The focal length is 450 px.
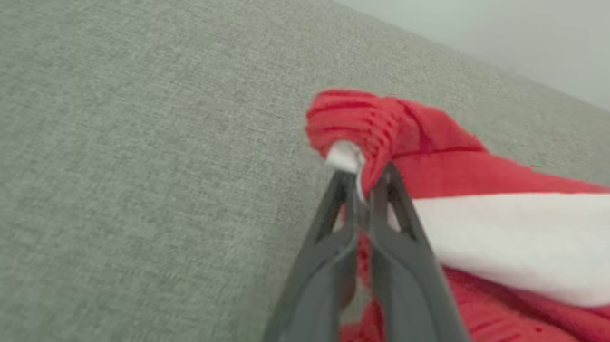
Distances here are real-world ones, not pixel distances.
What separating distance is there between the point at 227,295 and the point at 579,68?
1.315 feet

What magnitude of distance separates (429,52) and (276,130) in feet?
0.412

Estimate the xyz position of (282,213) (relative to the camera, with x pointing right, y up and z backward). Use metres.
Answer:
(-0.006, -0.012, -0.123)

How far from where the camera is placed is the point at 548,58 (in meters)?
0.375

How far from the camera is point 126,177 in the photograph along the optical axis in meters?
0.118

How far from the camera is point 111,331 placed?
0.312ft

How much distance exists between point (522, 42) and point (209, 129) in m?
0.336

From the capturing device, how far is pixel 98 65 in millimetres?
142

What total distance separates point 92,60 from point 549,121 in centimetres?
20.3

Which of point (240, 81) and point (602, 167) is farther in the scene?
point (602, 167)

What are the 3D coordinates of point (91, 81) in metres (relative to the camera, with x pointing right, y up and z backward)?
(-0.064, 0.027, -0.136)

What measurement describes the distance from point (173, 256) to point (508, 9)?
0.351m

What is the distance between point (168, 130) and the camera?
0.433 ft

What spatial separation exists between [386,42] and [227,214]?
5.54 inches

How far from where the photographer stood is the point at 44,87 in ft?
0.428

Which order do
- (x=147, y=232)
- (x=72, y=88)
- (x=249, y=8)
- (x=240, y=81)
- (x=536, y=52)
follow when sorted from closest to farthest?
(x=147, y=232), (x=72, y=88), (x=240, y=81), (x=249, y=8), (x=536, y=52)

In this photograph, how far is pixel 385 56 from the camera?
204 mm

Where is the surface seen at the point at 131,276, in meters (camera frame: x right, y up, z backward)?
(-0.038, -0.023, -0.103)

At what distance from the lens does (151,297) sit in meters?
0.101

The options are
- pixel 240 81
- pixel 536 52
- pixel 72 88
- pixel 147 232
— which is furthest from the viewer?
pixel 536 52

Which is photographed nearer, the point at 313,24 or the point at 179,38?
the point at 179,38

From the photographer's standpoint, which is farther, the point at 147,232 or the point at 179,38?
the point at 179,38

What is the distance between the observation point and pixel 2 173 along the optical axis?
0.363ft
